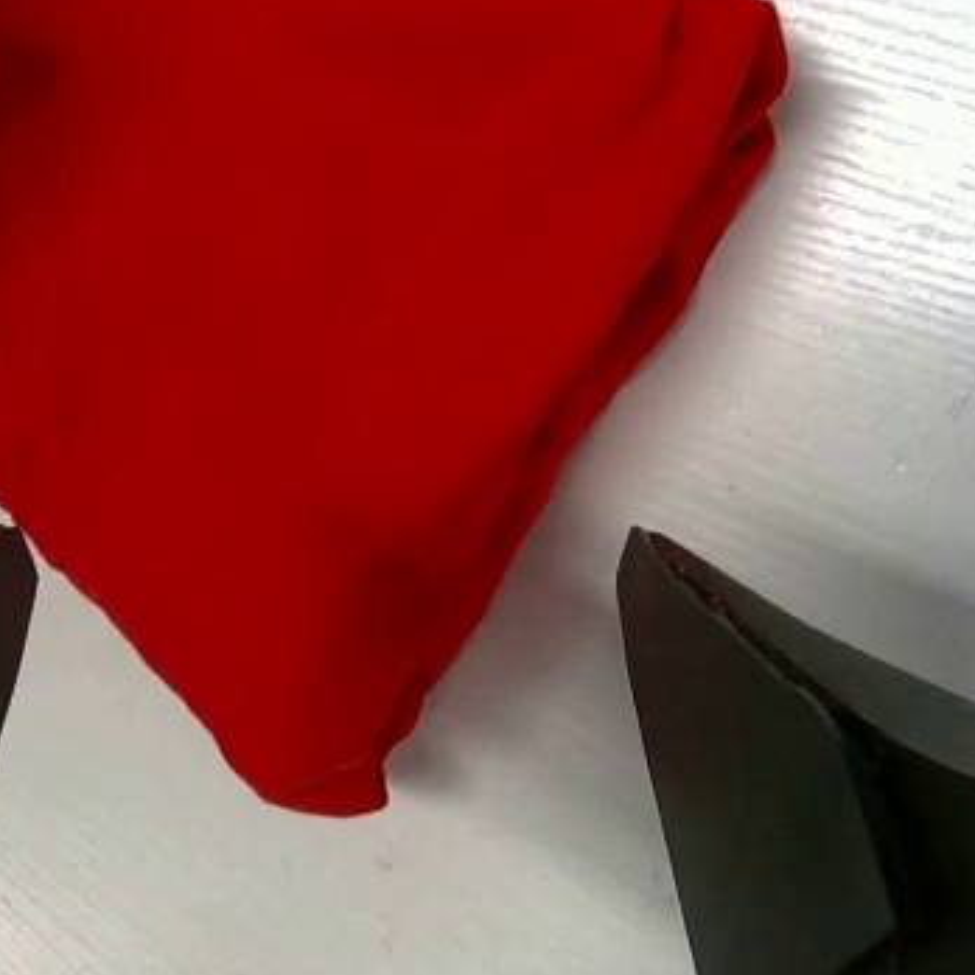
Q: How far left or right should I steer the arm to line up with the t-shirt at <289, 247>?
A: Left: 1.2cm
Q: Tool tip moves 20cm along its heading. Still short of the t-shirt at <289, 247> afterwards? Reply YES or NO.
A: NO
